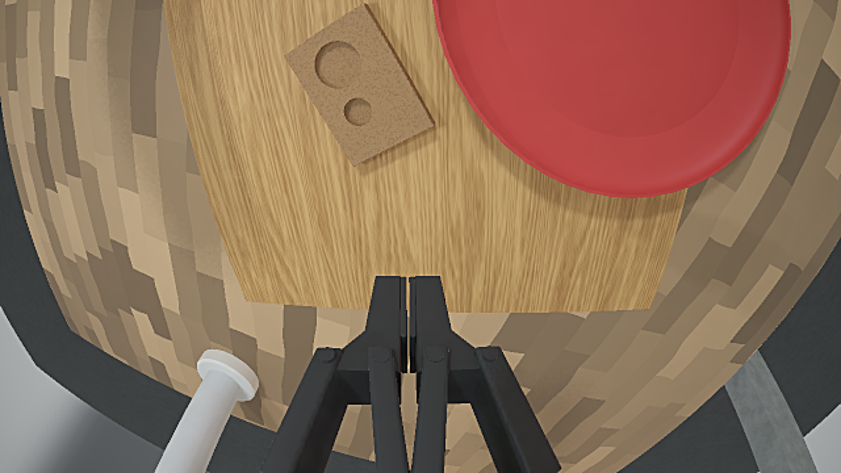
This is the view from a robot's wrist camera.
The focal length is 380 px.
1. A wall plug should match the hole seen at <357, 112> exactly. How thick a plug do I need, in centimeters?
Approximately 2cm
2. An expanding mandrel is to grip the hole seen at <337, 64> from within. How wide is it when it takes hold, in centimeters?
Approximately 3cm
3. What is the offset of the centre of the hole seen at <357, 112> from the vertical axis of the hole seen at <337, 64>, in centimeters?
Approximately 4cm
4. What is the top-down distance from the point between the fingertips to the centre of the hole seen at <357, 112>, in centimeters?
Approximately 6cm
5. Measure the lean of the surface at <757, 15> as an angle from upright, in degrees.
Approximately 71°
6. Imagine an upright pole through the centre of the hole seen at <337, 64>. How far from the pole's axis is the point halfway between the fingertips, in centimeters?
Approximately 9cm
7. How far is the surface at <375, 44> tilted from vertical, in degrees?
Approximately 90°
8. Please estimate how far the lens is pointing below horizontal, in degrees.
Approximately 57°
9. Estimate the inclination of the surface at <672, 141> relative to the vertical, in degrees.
Approximately 75°
